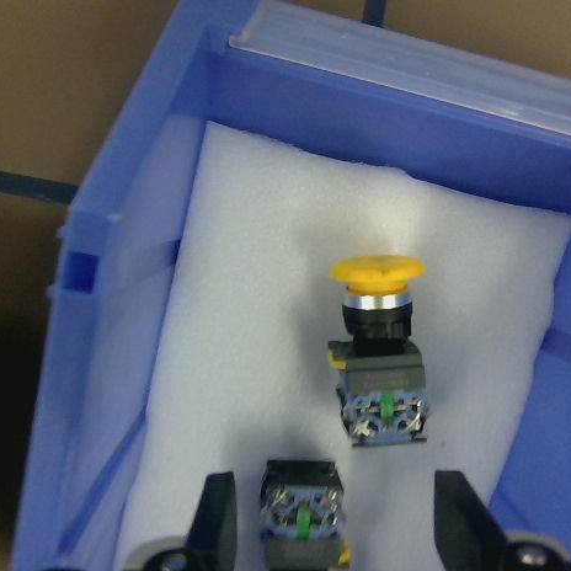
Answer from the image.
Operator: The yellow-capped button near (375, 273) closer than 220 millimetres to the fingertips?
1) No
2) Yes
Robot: 2
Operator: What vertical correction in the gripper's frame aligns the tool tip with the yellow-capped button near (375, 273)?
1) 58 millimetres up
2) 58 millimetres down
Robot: 1
